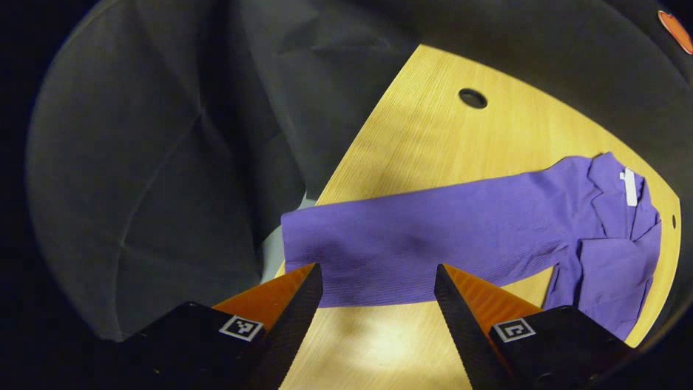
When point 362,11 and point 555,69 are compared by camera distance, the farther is point 362,11.
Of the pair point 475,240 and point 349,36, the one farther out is point 349,36.
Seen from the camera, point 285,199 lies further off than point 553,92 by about 57.7 centimeters.
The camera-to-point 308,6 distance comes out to 34.1 centimeters.
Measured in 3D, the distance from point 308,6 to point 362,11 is 11.9 centimeters.
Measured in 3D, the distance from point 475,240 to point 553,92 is 42.7 centimeters.
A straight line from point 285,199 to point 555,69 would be 94.1 centimeters long.
